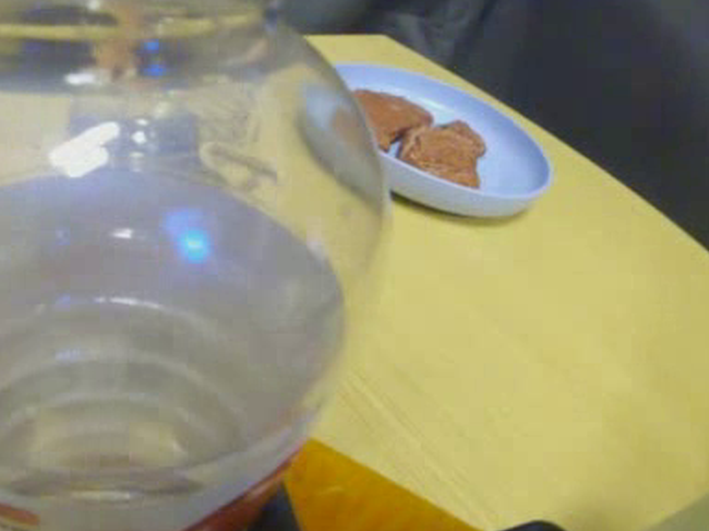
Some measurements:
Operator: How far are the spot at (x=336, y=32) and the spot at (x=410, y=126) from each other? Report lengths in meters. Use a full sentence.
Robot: The Euclidean distance from the spot at (x=336, y=32) to the spot at (x=410, y=126) measures 0.372 meters.
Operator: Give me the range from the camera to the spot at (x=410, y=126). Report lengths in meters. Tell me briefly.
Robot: The spot at (x=410, y=126) sits 0.438 meters from the camera.
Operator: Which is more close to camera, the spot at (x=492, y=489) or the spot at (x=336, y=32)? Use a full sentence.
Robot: Between the spot at (x=492, y=489) and the spot at (x=336, y=32), the one more in the foreground is the spot at (x=492, y=489).
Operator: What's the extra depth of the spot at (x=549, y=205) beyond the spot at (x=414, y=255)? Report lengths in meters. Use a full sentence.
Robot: Relative to the spot at (x=414, y=255), the spot at (x=549, y=205) is further back by 0.120 meters.
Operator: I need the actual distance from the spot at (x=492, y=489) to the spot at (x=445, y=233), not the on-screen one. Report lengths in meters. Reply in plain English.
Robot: Straight-line distance, the spot at (x=492, y=489) to the spot at (x=445, y=233): 0.194 meters.
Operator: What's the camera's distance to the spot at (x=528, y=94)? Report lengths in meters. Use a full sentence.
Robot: The spot at (x=528, y=94) lies at roughly 0.980 meters from the camera.
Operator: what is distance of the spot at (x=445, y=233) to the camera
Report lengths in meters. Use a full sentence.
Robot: The spot at (x=445, y=233) lies at roughly 0.382 meters from the camera.
